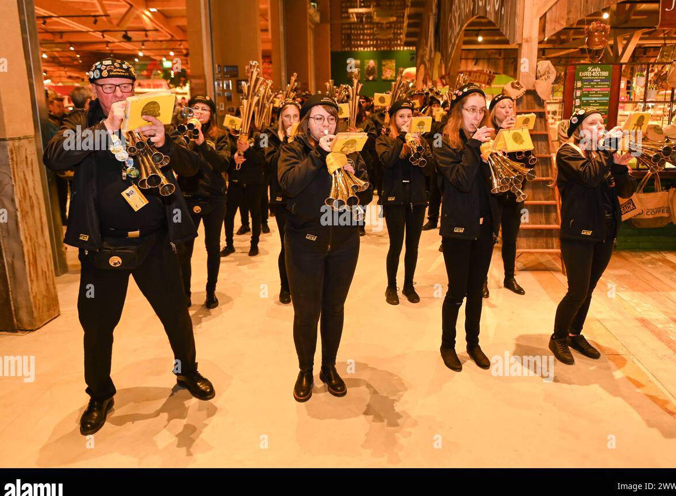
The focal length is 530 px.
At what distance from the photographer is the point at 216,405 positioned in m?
3.02

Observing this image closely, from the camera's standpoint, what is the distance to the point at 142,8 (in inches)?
622

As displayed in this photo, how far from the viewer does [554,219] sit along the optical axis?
5.60 m

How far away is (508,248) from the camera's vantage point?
4.91 m

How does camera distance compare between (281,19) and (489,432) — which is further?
(281,19)

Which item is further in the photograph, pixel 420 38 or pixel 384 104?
pixel 420 38

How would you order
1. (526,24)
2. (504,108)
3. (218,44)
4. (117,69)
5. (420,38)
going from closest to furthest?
1. (117,69)
2. (504,108)
3. (526,24)
4. (218,44)
5. (420,38)

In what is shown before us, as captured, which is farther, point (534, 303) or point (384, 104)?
point (384, 104)

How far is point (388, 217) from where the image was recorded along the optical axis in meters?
4.53

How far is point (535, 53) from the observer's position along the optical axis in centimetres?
574

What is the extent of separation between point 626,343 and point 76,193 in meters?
3.66

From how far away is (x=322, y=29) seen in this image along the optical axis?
66.3ft

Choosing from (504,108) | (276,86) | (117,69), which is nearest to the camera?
(117,69)

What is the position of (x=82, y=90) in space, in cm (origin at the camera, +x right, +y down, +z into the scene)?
(-242, -150, 506)

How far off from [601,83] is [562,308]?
367cm

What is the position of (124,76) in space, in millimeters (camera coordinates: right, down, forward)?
(-1017, -816, 2532)

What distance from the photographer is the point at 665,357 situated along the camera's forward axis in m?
3.55

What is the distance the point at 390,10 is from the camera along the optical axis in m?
16.1

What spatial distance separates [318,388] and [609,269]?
374 centimetres

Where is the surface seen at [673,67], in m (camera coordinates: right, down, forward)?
(4.19, -2.25, 6.45)

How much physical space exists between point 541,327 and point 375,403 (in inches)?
68.8

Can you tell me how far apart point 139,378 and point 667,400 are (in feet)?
10.4

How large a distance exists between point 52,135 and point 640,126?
5.10 metres
